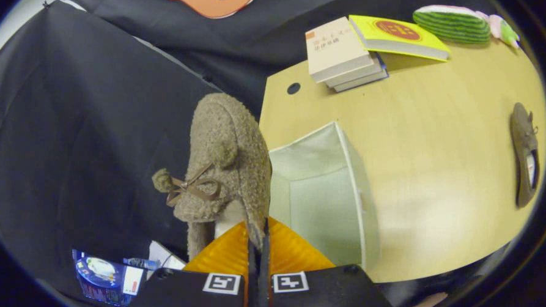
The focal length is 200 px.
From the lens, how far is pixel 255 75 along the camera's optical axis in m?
0.864

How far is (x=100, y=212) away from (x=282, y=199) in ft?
2.539

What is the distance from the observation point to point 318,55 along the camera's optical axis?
0.483 meters

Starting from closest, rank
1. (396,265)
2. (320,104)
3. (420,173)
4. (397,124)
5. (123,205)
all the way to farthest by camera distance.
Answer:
(396,265), (420,173), (397,124), (320,104), (123,205)

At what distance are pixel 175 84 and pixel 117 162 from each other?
48.2cm

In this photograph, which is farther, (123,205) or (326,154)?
(123,205)

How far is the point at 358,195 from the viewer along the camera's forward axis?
0.759ft

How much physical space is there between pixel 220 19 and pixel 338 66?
0.511 meters

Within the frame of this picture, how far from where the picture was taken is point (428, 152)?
1.041 feet

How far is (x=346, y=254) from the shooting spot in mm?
335

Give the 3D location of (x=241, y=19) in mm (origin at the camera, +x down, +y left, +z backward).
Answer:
(-568, 107, -580)

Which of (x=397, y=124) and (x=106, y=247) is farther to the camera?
(x=106, y=247)

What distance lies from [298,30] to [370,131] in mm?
509

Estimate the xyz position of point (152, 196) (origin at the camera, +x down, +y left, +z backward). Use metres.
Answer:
(0.229, 0.532, -0.763)

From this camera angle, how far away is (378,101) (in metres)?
0.444

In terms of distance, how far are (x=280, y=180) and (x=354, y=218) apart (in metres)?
0.200

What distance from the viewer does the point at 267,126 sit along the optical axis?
2.251 ft

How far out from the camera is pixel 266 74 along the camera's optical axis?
849 mm

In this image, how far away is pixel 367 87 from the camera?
0.481 metres

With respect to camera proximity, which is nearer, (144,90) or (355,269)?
(355,269)

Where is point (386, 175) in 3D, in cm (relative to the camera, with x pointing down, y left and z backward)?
(5.3, -23.4, -36.5)

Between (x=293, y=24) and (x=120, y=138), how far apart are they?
2.796ft

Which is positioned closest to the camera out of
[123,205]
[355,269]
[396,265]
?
[355,269]
